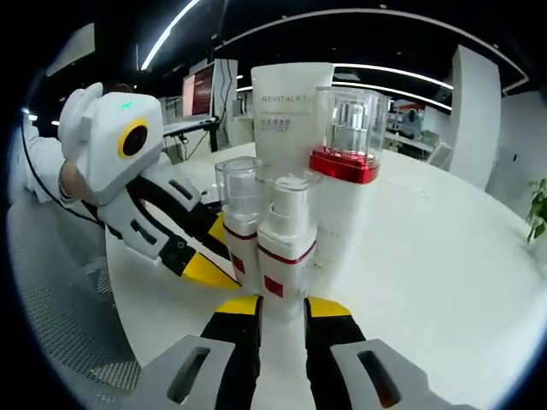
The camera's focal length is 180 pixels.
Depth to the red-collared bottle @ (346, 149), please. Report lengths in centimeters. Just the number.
8.7
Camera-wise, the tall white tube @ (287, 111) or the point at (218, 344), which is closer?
point at (218, 344)
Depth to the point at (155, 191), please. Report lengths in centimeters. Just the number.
12.8
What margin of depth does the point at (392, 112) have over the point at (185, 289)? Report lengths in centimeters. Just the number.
384.3
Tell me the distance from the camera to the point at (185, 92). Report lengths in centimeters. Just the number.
65.3
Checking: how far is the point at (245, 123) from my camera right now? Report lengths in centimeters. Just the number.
330.3
